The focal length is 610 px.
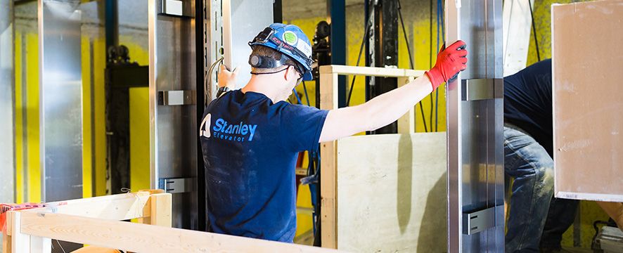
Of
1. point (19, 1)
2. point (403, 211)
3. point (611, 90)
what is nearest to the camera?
point (611, 90)

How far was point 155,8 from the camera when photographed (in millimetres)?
2729

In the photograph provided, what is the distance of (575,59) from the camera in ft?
5.29

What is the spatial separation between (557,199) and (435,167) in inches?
47.2

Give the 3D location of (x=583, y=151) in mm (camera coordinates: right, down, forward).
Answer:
(716, 66, 1604)

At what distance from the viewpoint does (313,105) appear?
713cm

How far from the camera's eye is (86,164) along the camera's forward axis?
6465mm

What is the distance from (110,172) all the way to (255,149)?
4900 mm

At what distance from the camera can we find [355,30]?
261 inches

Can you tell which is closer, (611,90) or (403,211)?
(611,90)

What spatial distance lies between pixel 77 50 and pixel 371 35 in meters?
1.85

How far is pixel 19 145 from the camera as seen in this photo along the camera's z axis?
5.92 metres

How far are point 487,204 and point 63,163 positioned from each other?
8.85ft

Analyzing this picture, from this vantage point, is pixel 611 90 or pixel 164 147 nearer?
pixel 611 90

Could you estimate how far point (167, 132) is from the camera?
2791 mm

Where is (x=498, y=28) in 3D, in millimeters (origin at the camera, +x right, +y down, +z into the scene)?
(610, -320, 1990)

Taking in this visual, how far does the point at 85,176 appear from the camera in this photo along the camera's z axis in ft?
21.2

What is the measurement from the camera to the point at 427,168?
3596 mm

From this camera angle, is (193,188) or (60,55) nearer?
(193,188)

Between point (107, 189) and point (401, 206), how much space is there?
3.95 metres

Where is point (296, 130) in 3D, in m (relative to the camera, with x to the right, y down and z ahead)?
(-0.04, 0.01, 1.77)

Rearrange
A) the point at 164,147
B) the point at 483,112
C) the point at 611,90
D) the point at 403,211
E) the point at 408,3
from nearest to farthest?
the point at 611,90 → the point at 483,112 → the point at 164,147 → the point at 403,211 → the point at 408,3

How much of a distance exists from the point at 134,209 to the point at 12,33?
257 cm
